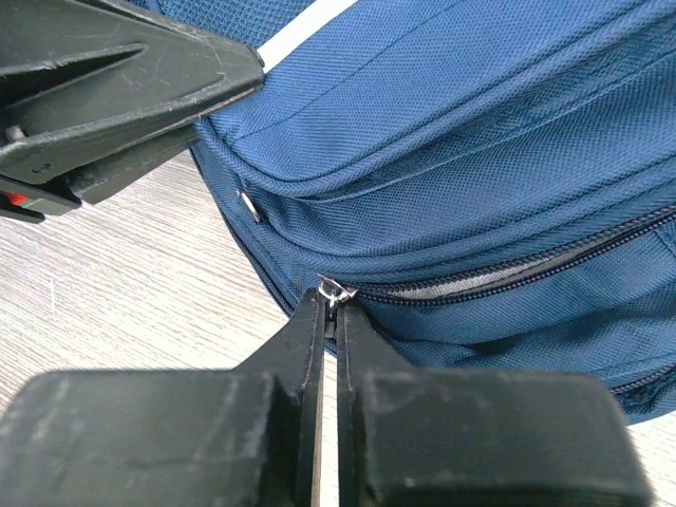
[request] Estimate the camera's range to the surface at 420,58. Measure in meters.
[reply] 0.117 m from the camera.
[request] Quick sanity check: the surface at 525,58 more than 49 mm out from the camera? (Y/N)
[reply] Y.
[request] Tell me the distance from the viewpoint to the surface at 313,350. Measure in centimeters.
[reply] Depth: 9.5 cm.
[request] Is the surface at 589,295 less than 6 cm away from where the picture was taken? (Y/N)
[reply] N.
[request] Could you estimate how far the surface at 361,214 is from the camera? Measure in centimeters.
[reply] Its depth is about 13.1 cm.
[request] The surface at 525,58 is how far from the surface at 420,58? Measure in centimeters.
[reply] Straight line: 2.8 cm.
